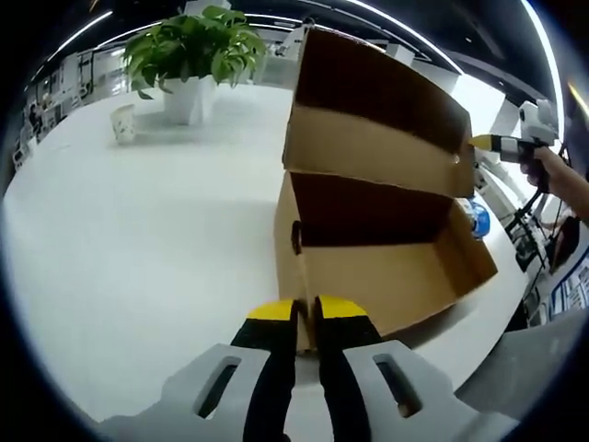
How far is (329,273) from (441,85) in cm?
662.8

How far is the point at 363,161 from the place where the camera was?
21.5 cm

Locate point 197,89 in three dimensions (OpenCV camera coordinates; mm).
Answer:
(-241, -282, 330)

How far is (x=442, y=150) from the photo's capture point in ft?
0.80

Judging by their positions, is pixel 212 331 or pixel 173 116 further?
pixel 173 116

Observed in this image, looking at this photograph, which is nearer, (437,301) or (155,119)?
(437,301)

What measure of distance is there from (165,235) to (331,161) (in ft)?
0.71

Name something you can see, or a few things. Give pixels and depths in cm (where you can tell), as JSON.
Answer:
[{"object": "white counter", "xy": [138, 239], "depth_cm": 17.7}, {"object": "brown shoe box", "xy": [386, 267], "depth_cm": 23.8}, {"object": "potted plant", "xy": [189, 51]}]

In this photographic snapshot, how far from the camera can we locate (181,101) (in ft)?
1.11

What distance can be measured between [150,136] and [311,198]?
0.42 metres

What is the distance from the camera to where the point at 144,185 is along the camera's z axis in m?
0.23

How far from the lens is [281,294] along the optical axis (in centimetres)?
17.2

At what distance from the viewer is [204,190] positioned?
26.1 centimetres

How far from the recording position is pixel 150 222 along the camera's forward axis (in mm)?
198

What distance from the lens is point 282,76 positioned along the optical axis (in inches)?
57.53

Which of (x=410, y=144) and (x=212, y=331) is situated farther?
(x=410, y=144)

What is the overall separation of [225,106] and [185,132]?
21.7 centimetres

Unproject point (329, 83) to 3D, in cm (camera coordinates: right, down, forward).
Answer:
(2.7, -13.9, 17.3)
